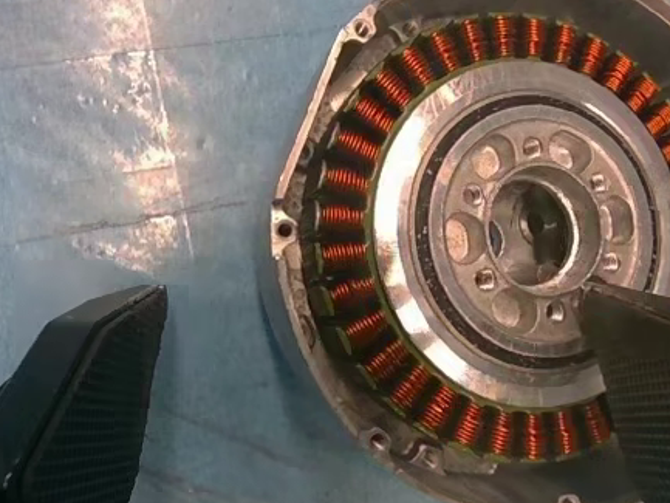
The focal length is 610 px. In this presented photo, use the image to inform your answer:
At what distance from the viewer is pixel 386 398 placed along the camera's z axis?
0.103 meters

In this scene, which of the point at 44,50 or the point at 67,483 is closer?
the point at 67,483

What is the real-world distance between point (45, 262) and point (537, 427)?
91mm

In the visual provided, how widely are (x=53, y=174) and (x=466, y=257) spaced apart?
0.244 feet

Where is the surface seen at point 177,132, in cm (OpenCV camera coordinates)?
(-3.0, -2.2, 11.4)

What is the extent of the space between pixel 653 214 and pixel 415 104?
0.050 m

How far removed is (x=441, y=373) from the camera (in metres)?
0.104

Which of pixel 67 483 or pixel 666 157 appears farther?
pixel 666 157

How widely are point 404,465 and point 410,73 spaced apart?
6.5cm

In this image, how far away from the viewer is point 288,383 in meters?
0.117

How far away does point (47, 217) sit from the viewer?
10.7cm

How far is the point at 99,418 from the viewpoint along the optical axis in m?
0.072

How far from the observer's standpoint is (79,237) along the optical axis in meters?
0.108

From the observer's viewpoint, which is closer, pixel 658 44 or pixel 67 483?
pixel 67 483

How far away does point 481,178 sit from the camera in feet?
0.353

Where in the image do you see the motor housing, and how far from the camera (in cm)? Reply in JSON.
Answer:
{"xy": [514, 228], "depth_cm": 11.6}

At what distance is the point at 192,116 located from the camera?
0.115 metres

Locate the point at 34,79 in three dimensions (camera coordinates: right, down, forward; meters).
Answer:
(-0.054, -0.031, 0.107)
